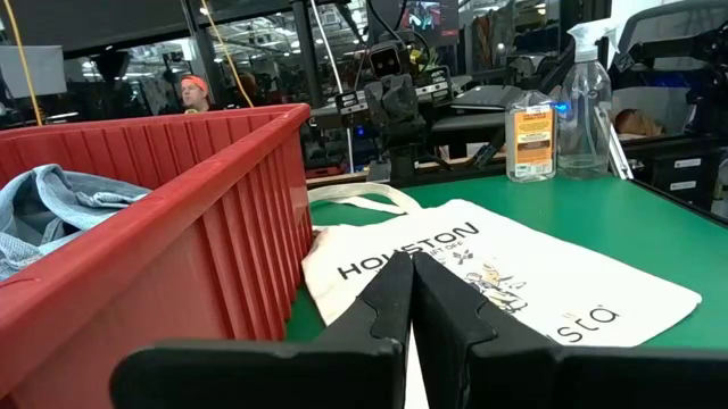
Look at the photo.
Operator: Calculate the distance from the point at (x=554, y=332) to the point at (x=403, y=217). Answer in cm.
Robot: 30.3 cm
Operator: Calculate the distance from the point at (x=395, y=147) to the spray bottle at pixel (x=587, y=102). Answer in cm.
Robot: 34.8 cm
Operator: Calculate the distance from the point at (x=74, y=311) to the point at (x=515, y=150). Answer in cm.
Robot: 67.5 cm
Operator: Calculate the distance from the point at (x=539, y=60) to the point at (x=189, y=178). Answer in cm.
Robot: 63.8 cm
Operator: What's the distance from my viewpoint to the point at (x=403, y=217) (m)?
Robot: Somewhere near 0.591 m.
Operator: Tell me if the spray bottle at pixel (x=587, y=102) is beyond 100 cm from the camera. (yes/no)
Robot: no
